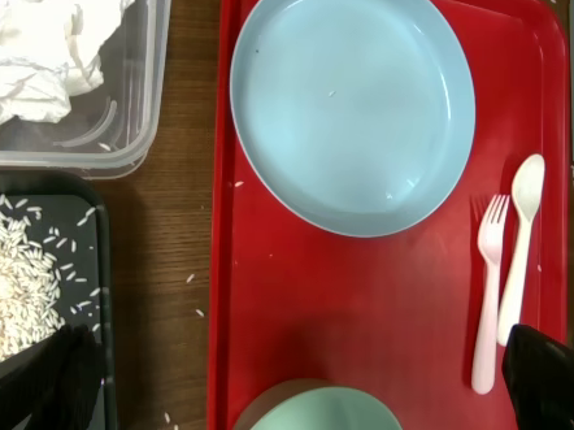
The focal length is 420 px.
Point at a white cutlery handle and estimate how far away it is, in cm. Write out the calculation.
Location: (482, 378)
Opposite edges: (481, 394), (490, 266)
Span in pixels = √((490 − 481)² + (394 − 266)²) = 128 px
Physical span ≈ 10.1 cm
Distance = focal length × physical span ÷ span in pixels = 420 × 10.1 ÷ 128 = 33.1 cm
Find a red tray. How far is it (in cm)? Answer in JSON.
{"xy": [344, 311], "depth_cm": 29.7}
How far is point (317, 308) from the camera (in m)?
0.290
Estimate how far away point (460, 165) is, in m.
0.309
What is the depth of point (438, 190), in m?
0.306
